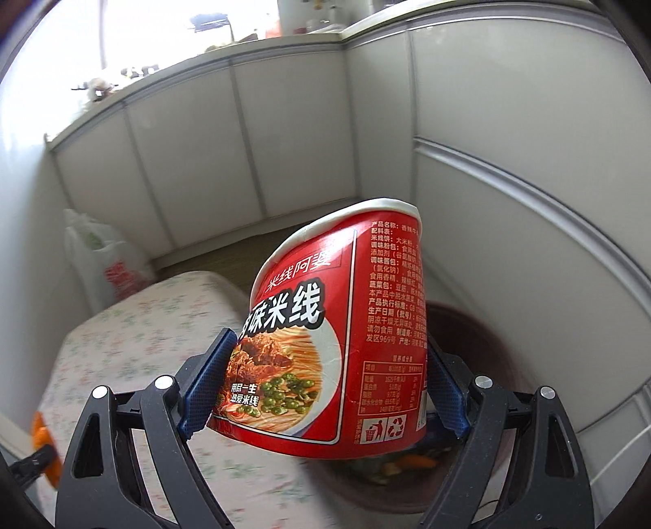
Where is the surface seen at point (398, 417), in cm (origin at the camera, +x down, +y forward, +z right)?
(4.7, 6.5, 2.3)

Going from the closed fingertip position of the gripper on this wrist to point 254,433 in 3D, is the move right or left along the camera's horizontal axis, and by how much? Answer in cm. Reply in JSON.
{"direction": "left", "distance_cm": 2.3}

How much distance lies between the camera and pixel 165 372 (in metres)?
0.293

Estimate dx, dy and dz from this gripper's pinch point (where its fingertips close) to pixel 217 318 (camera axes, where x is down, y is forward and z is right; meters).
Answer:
(0.048, 0.244, -0.176)

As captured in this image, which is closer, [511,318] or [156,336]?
[156,336]

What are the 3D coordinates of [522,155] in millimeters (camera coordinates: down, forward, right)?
(-178, 282, 317)

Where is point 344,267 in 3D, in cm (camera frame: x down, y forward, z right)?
(0.1, 8.1, 0.6)

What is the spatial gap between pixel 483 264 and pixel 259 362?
0.528 metres

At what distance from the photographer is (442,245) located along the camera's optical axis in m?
0.593

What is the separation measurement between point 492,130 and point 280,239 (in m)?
0.828

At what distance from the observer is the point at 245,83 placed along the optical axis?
63.8 cm

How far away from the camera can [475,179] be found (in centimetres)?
40.9

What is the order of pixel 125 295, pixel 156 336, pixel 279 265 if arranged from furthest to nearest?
pixel 125 295
pixel 156 336
pixel 279 265

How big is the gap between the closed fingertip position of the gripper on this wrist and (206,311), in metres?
0.327

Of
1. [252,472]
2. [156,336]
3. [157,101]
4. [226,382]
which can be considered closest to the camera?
[226,382]

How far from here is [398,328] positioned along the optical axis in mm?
74

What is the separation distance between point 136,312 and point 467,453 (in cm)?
55.3

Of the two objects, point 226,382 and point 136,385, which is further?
point 136,385

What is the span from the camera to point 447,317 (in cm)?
29.3

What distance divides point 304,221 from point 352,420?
101.2 cm

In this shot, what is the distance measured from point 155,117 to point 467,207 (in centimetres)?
95.8

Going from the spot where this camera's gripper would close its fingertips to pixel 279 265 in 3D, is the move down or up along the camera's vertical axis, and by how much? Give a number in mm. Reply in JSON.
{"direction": "up", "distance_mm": 37}

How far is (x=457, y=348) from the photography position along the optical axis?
0.986 ft

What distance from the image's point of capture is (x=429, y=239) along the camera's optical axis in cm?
64.5

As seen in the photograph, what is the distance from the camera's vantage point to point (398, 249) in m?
0.083

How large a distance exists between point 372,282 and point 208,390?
0.069 metres
